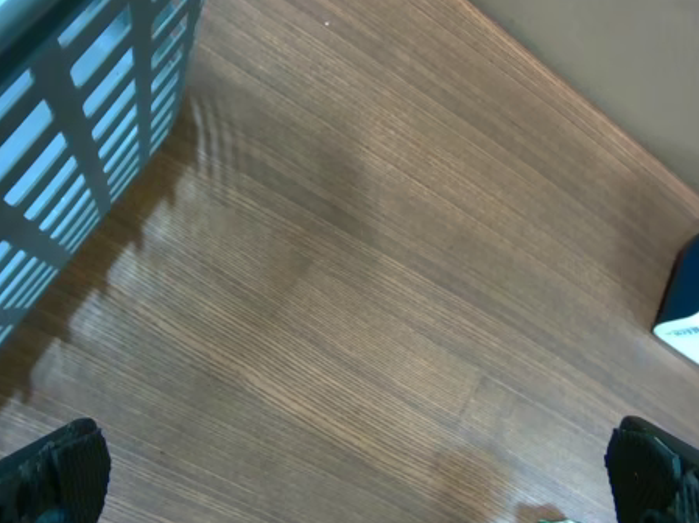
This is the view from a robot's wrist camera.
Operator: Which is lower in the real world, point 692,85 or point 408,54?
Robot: Point 408,54.
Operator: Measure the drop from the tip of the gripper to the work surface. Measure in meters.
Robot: 0.266 m.
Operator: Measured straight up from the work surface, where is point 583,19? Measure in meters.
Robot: 0.055 m.
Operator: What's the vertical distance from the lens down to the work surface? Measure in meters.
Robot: 0.360 m.
